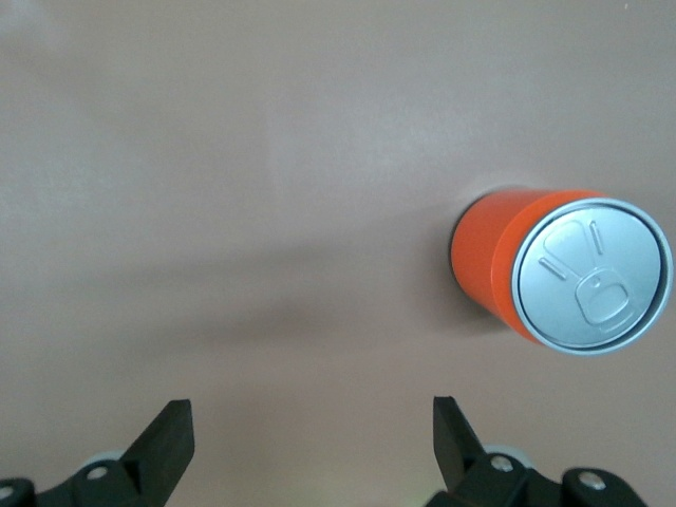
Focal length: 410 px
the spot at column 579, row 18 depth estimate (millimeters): 559
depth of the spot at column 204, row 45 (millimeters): 564
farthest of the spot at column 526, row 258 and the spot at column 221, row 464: spot at column 221, row 464
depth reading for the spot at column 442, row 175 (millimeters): 596
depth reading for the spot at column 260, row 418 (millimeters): 662
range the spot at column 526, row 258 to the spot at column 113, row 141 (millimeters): 571
